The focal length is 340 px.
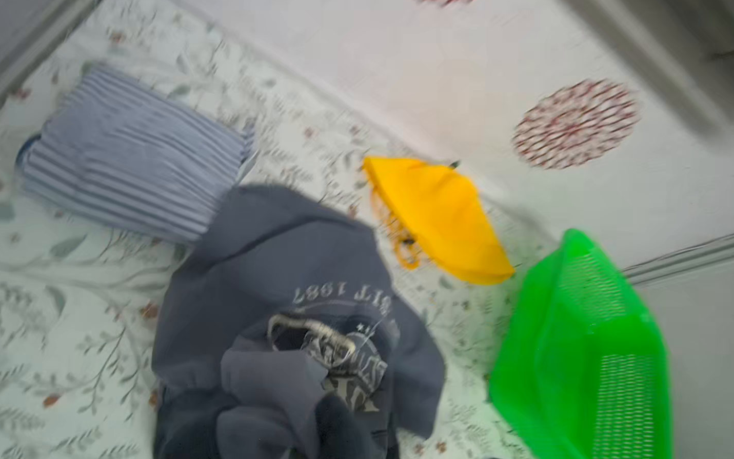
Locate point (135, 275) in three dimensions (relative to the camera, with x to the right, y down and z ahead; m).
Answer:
(-0.222, 0.041, 0.304)

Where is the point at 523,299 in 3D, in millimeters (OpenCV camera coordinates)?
(244, 107, 577)

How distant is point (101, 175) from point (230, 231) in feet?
0.396

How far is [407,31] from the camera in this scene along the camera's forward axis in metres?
0.518

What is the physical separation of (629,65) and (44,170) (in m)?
0.711

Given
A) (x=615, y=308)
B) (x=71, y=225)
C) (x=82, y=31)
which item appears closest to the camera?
(x=71, y=225)

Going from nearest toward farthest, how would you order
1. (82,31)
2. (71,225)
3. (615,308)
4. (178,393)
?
(178,393) < (71,225) < (82,31) < (615,308)

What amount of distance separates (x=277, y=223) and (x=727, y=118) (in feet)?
2.264

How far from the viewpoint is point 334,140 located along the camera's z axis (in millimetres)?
533

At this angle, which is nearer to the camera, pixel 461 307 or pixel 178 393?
pixel 178 393

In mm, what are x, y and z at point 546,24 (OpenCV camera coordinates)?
(233, -253, 506)

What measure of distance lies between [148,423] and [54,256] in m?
0.161

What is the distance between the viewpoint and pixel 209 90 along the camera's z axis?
0.439 metres

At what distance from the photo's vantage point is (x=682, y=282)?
2.787 feet

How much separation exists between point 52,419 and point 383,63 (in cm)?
56.2

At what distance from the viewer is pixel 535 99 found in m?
0.591

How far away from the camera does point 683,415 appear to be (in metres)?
0.749

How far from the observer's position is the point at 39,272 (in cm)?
26.2

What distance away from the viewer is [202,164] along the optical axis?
361 mm

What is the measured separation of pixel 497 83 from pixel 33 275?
2.047 ft

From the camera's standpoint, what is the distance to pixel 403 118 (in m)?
0.632

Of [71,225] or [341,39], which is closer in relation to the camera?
[71,225]
